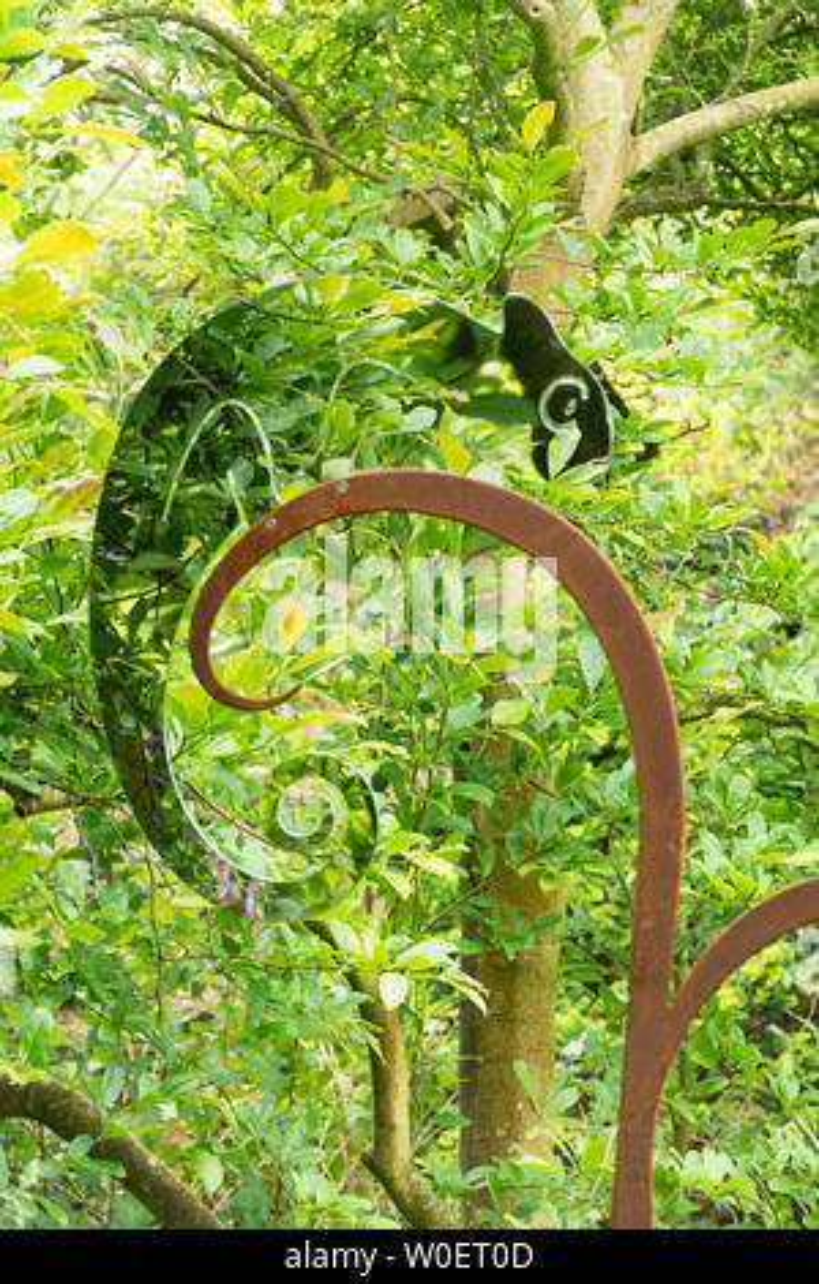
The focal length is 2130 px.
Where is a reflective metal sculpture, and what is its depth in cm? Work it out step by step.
Location: (222, 490)
Edges: (107, 736), (429, 299)
Span in pixels = √((429 - 107)² + (736 - 299)²) = 543 px
Actual span ≈ 48.7 cm
Depth = focal length · actual span / span in pixels = 2130 · 48.7 / 543 = 191.0 cm
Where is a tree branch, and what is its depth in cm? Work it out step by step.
Location: (391, 1105)
Edges: (326, 924), (421, 1227)
Span in pixels = √((421 - 326)² + (1227 - 924)²) = 318 px
Actual span ≈ 41.0 cm
Depth = focal length · actual span / span in pixels = 2130 · 41.0 / 318 = 274.6 cm
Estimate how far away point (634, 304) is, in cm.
252.0
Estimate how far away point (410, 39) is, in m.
3.32
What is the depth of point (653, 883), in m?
1.66
